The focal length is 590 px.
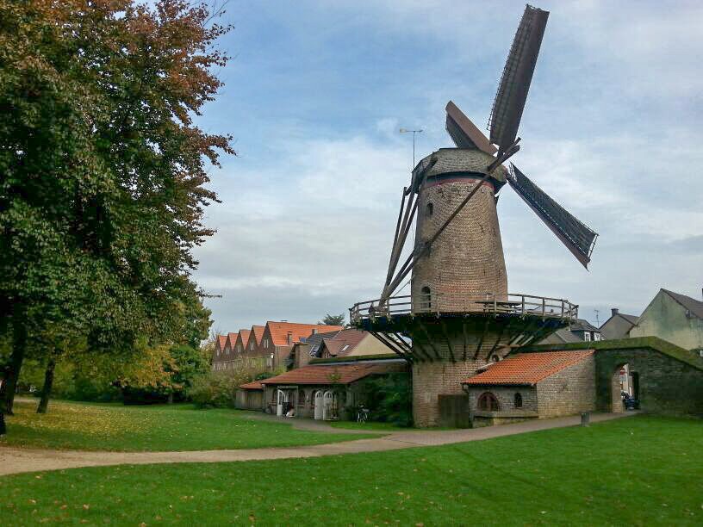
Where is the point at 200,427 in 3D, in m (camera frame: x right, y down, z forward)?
(-6.68, 7.25, 26.11)

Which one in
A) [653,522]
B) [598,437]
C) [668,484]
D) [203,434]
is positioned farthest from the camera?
[203,434]

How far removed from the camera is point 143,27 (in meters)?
13.8

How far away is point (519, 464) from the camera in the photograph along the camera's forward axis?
14375mm

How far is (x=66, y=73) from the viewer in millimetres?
12898

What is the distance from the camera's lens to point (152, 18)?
14492 millimetres

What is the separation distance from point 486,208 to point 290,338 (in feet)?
143

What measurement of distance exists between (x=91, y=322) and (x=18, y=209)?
9.64ft

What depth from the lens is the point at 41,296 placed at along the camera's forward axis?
13.0 metres

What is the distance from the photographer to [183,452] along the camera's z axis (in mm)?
16266

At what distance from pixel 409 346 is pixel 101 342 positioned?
50.7 ft

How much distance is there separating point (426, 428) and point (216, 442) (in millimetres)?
10394

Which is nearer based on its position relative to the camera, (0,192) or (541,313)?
(0,192)

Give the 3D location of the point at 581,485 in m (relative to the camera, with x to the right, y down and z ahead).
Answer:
(4.71, 4.55, 12.12)

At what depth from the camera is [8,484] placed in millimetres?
10141

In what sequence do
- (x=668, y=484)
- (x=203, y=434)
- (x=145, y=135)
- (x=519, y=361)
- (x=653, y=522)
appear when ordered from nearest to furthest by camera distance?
(x=653, y=522) < (x=668, y=484) < (x=145, y=135) < (x=203, y=434) < (x=519, y=361)

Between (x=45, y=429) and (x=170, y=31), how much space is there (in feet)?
48.1

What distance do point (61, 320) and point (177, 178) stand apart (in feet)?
16.9

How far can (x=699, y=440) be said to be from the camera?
1681 cm

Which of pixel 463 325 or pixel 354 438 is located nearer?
pixel 354 438

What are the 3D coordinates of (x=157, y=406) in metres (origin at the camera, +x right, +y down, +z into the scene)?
(-16.64, 12.28, 50.62)

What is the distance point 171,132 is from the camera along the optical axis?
49.0ft
